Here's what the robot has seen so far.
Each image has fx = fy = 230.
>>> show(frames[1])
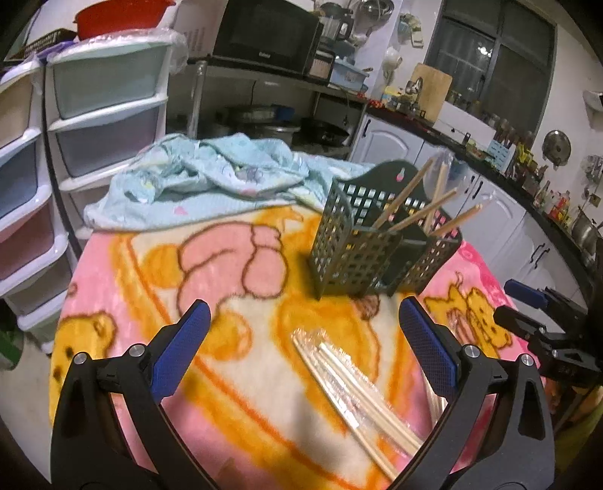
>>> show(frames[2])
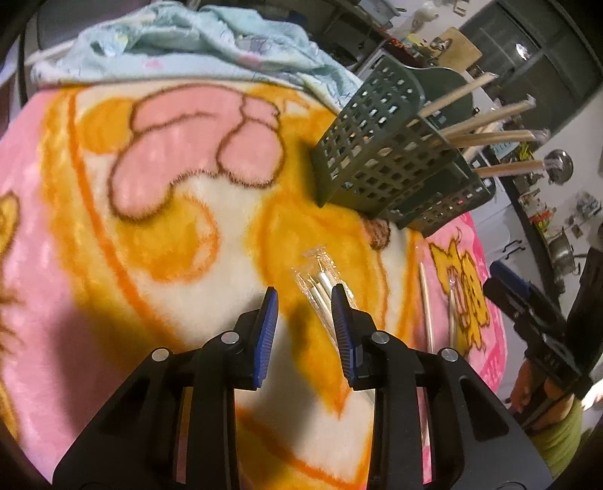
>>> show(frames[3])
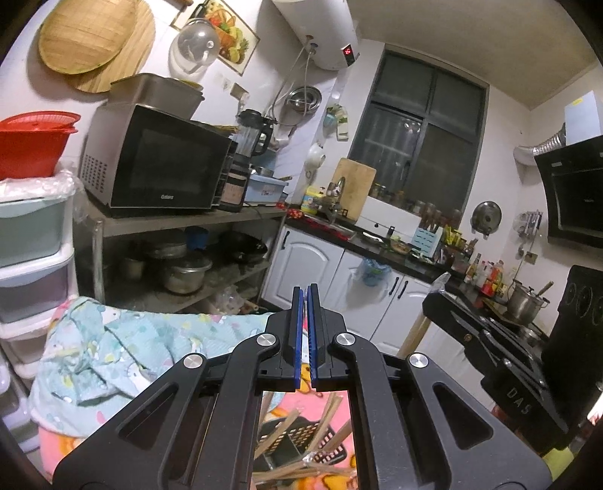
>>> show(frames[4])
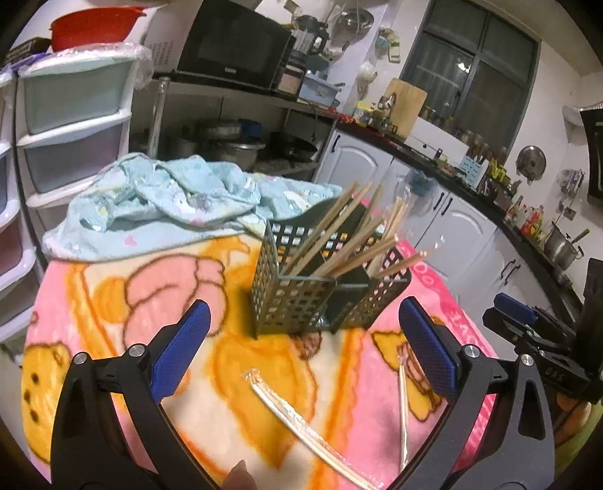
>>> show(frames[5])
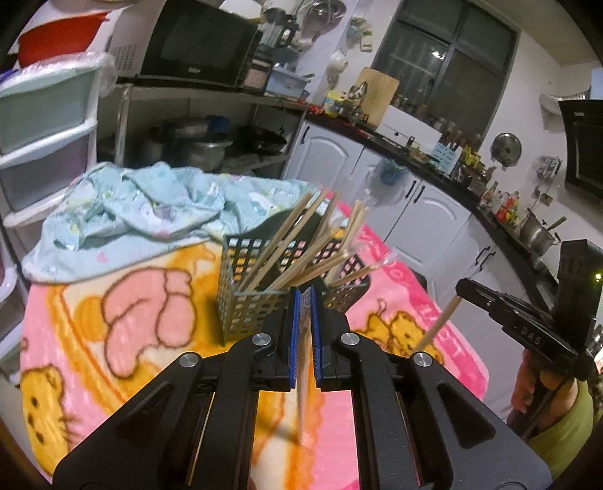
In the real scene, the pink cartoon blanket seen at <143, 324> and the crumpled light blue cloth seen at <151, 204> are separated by 9 inches, point to point.
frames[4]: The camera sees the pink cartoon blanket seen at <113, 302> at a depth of 8 inches.
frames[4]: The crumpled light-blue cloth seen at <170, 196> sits 14 inches from the camera.
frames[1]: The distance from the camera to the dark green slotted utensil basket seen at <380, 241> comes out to 9 inches.
